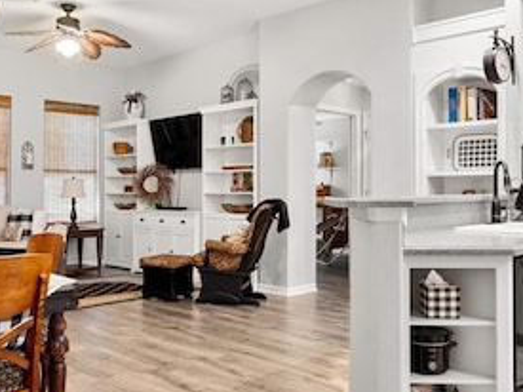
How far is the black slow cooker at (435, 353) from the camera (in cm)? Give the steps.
Endpoints: (432, 326), (432, 375)
Actual size ≈ 21.0 cm
Size in the image = 375 − 326 = 49 px
Focal length ≈ 570 px
Depth = focal length × actual size ÷ size in the image = 570 × 21.0 ÷ 49 = 244.3 cm
